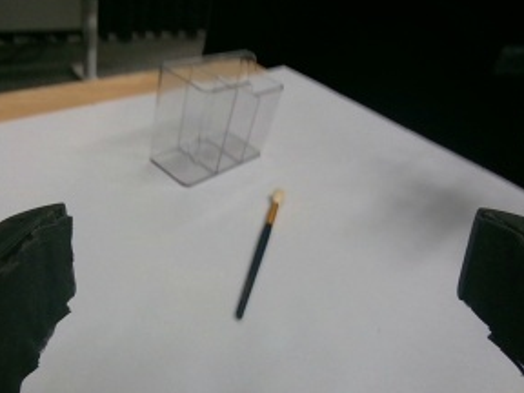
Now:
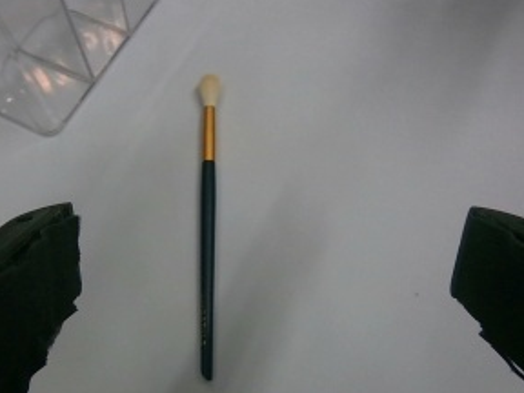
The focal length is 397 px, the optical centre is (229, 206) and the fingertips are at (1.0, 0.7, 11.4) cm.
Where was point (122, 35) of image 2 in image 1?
[235, 161]
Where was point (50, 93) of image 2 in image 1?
[191, 170]
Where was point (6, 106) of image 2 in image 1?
[166, 166]
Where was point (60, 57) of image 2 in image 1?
[201, 158]
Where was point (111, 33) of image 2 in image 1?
[229, 159]
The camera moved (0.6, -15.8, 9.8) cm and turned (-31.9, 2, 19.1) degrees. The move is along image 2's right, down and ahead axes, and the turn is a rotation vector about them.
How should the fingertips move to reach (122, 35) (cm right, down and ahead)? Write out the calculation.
Same point in image 1: (235, 161)
Lens distortion: small
Corrected for the turn = (235, 161) rotated by (31.9, -2, -19.1) degrees = (158, -100)
Disparity in y = -100 - 35 = -135 px
Pixels from centre = -100 - 206 = -306 px
Depth = (focal length * move down - pixels from centre * move ahead) / disparity = (397 * (-15.8) - (-306) * 9.8) / (-135) = (-6272.6 - (-2998.8)) / (-135) = -3273.8 / (-135) = 24.3 cm
Right of the camera = (x - centre x) * depth / focal length = (122 - 229) * 24.3 / 397 = -6.5 cm
Down from the camera = (y - centre y) * depth / focal length = (35 - 206) * 24.3 / 397 = -10.5 cm
From the fingertips = (right, down, depth) - fingertips = (-6.5, -10.5, 24.3) - (1.0, 0.7, 11.4) = (-7.5, -11.2, 12.9) cm
Between the fingers? no
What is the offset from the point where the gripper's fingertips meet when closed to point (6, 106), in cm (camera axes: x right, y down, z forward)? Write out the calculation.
Same point in image 1: (166, 166)
Lens distortion: small
Corrected for the turn = (166, 166) rotated by (31.9, -2, -19.1) degrees = (80, -61)
Disparity in y = -61 - 106 = -167 px
Pixels from centre = -61 - 206 = -267 px
Depth = (focal length * move down - pixels from centre * move ahead) / disparity = (397 * (-15.8) - (-267) * 9.8) / (-167) = (-6272.6 - (-2616.6)) / (-167) = -3656 / (-167) = 21.9 cm
Right of the camera = (x - centre x) * depth / focal length = (6 - 229) * 21.9 / 397 = -12.3 cm
Down from the camera = (y - centre y) * depth / focal length = (106 - 206) * 21.9 / 397 = -5.5 cm
From the fingertips = (right, down, depth) - fingertips = (-12.3, -5.5, 21.9) - (1.0, 0.7, 11.4) = (-13.3, -6.2, 10.5) cm
Between the fingers? no
